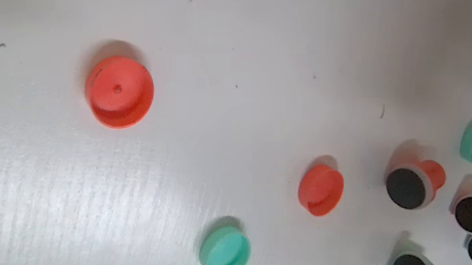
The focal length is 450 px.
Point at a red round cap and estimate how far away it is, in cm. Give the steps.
Location: (117, 87)
Endpoints: (107, 58), (134, 123)
Apparent size = √((134 − 107)² + (123 − 58)²) = 70 px
True size ≈ 2.7 cm
Distance = focal length × true size / apparent size = 450 × 2.7 / 70 = 17.4 cm
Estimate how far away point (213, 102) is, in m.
0.204
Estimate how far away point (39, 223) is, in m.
0.182
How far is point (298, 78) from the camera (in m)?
0.224
